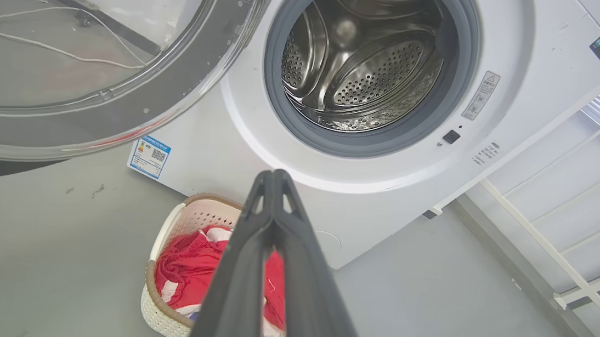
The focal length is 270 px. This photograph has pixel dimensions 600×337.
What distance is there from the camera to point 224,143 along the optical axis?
528mm

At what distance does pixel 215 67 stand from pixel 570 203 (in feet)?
6.767

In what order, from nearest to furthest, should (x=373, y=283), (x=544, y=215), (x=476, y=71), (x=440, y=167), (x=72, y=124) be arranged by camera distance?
(x=72, y=124), (x=476, y=71), (x=440, y=167), (x=373, y=283), (x=544, y=215)

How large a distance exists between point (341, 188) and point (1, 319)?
0.599 metres

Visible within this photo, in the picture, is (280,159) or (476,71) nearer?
(476,71)

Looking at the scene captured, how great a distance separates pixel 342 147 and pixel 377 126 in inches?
3.24

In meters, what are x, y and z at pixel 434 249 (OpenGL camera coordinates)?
(0.587, -0.358, -1.219)

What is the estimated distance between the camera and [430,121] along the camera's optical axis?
0.496 metres

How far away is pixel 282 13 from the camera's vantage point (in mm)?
402

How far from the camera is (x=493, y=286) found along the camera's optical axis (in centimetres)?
129.7

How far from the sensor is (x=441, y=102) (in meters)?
0.471

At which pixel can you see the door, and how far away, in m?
[100, 80], 0.257 m

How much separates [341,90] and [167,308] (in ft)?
2.400

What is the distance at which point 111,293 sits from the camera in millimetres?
447

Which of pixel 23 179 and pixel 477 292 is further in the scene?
pixel 477 292

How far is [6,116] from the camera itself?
0.191 m

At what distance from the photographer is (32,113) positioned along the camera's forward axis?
8.37 inches

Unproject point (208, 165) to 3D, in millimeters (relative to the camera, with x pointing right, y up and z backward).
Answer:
(-196, 7, -564)
